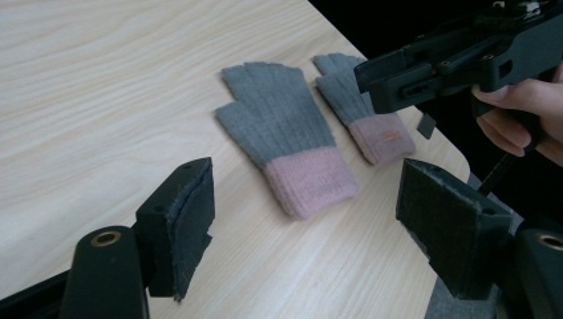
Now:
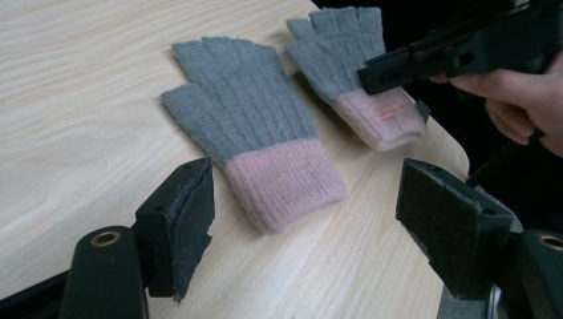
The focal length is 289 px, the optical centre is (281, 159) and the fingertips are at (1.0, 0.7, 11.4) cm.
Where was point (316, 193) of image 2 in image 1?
[335, 190]
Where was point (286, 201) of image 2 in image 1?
[311, 195]
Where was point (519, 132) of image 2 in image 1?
[515, 143]
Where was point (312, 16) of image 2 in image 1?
[331, 56]
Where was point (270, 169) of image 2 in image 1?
[299, 170]
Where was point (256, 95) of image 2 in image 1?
[287, 110]
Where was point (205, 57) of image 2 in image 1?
[247, 79]
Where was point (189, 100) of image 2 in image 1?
[236, 114]
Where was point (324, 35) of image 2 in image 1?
[342, 69]
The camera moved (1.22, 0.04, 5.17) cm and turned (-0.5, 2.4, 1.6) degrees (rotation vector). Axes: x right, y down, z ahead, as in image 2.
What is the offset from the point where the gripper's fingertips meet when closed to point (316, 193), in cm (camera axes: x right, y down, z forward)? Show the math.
Same point in image 1: (335, 190)
Lens distortion: small
Without the rotation = (335, 190) rotated by (0.5, -2.4, -1.6) degrees = (323, 186)
Shift in x = 323 - 316 = 7 px, too small to triangulate
Estimated depth: about 18.8 cm
Right of the camera = (x - centre x) * depth / focal length = (316 - 281) * 18.8 / 289 = 2.3 cm
Down from the camera = (y - centre y) * depth / focal length = (193 - 159) * 18.8 / 289 = 2.2 cm
Offset = (right, down, depth) - fingertips = (2.3, 2.2, 18.8) - (1.0, 0.7, 11.4) = (1.3, 1.5, 7.4) cm
Between the fingers? no
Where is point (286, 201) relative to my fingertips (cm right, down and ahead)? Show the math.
Same point in image 1: (311, 195)
Lens distortion: small
Without the rotation = (311, 195) rotated by (0.5, -2.4, -1.6) degrees = (300, 192)
Shift in x = 300 - 286 = 14 px
Pixels from centre = 300 - 281 = 19 px
Depth = (focal length * move right - pixels from centre * move ahead) / shift = (289 * 1.22 - 19 * 5.17) / 14 = (352.58 - 98.23) / 14 = 254.35 / 14 = 18.2 cm
Right of the camera = (x - centre x) * depth / focal length = (286 - 281) * 18.2 / 289 = 0.3 cm
Down from the camera = (y - centre y) * depth / focal length = (201 - 159) * 18.2 / 289 = 2.6 cm
Offset = (right, down, depth) - fingertips = (0.3, 2.6, 18.2) - (1.0, 0.7, 11.4) = (-0.7, 1.9, 6.8) cm
Between the fingers? no
